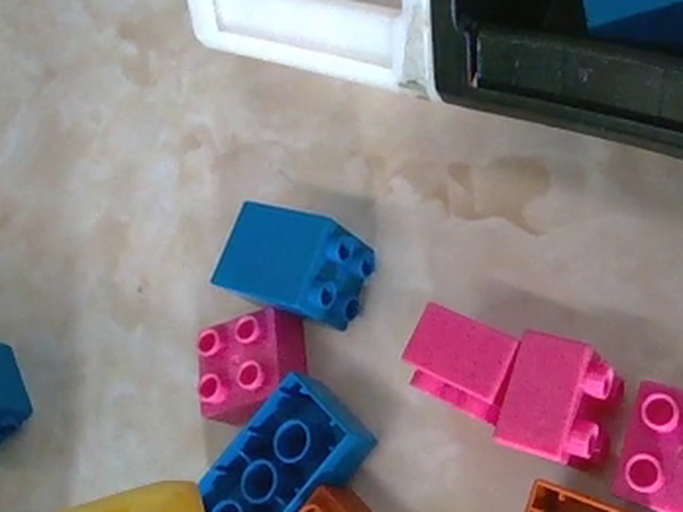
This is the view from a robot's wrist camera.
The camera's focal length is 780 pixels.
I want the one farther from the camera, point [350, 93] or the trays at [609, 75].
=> Point [350, 93].
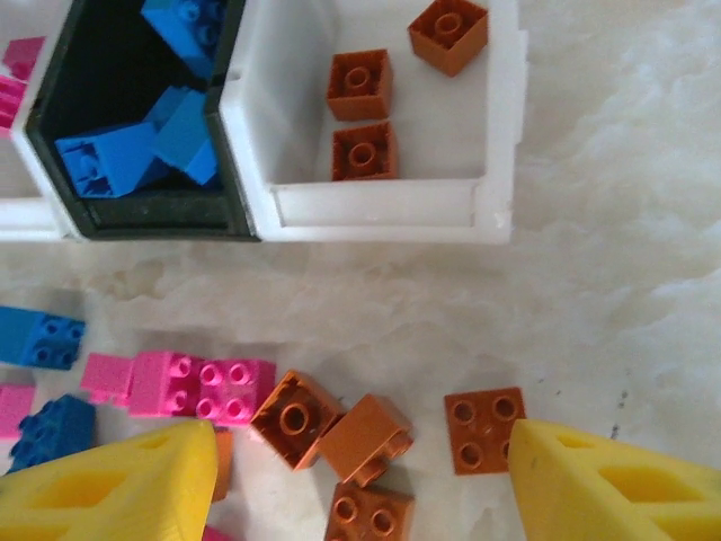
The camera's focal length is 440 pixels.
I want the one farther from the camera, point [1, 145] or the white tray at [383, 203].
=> Point [1, 145].
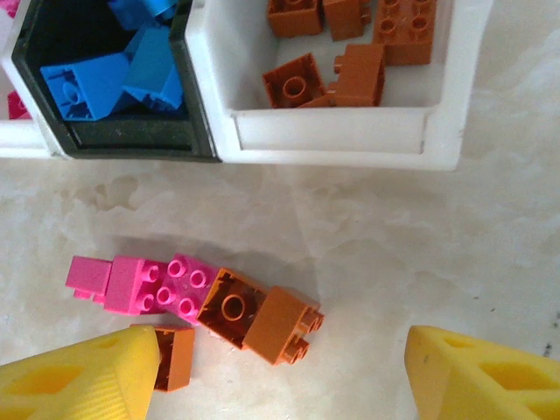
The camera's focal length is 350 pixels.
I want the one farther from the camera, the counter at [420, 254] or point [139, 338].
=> The counter at [420, 254].
